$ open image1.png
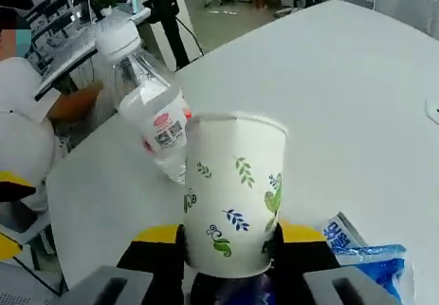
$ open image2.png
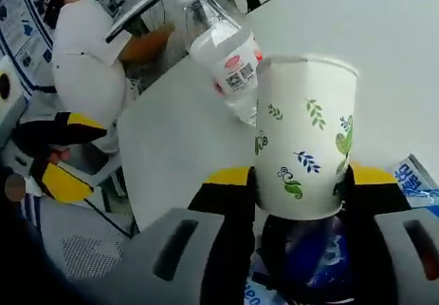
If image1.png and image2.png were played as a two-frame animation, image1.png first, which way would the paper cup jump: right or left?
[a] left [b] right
b
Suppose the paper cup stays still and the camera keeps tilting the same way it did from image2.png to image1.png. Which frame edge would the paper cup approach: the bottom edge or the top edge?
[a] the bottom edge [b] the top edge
a
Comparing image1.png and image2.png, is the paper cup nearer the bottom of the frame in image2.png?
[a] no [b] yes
a
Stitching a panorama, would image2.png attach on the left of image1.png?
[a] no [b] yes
b
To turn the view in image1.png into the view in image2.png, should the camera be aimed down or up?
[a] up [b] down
b
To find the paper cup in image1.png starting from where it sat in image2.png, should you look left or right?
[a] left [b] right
a
